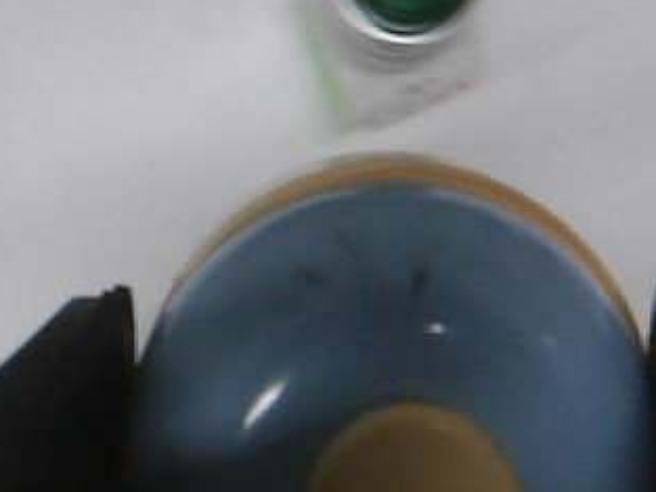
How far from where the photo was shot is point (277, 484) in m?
0.095

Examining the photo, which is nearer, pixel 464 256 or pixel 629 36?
pixel 464 256

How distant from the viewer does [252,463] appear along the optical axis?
0.096m

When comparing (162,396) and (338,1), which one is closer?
(162,396)

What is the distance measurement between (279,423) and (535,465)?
0.92 inches

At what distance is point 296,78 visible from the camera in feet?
0.826

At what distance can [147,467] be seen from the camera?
103 mm

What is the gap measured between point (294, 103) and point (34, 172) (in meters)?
0.063

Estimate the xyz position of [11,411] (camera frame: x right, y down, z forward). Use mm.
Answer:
(-27, 14, 92)

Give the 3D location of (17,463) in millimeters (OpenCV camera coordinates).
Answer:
(-25, 18, 89)

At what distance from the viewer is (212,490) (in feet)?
0.320

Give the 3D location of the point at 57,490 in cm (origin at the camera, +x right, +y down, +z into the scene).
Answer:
(-2.4, 2.2, 9.8)

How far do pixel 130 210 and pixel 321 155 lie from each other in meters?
0.047

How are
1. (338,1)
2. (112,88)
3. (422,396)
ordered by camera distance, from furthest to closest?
(112,88) > (338,1) > (422,396)

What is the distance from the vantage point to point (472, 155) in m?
0.254

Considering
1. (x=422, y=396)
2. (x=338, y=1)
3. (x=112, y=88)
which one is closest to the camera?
(x=422, y=396)

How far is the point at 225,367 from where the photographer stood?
3.88 inches

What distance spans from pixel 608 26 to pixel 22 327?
6.36 inches

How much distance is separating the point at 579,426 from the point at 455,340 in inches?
0.56

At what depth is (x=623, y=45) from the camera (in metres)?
0.260

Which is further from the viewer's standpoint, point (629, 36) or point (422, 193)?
point (629, 36)

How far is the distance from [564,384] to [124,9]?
182mm

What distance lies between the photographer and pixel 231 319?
10.0cm
